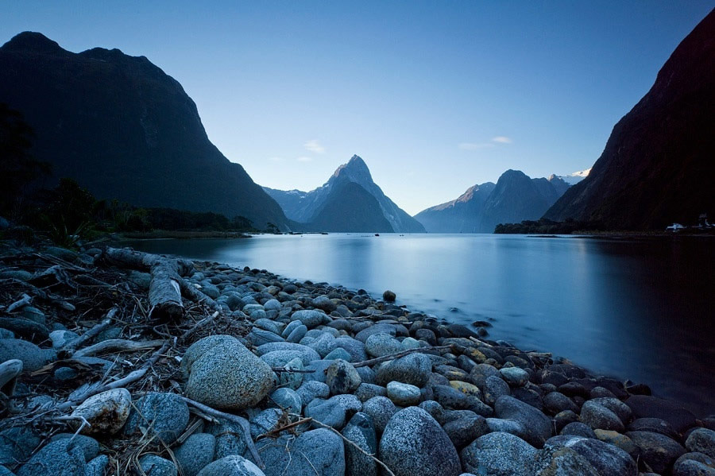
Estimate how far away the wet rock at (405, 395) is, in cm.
323.8
